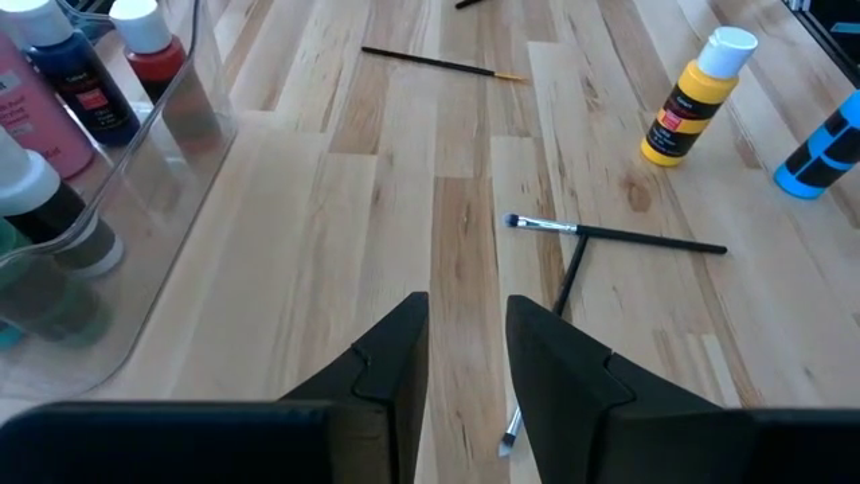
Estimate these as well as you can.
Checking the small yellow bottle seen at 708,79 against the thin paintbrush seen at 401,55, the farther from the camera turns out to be the thin paintbrush.
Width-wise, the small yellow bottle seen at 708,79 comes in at 0.03 metres.
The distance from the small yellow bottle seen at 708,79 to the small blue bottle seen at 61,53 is 0.41 metres.
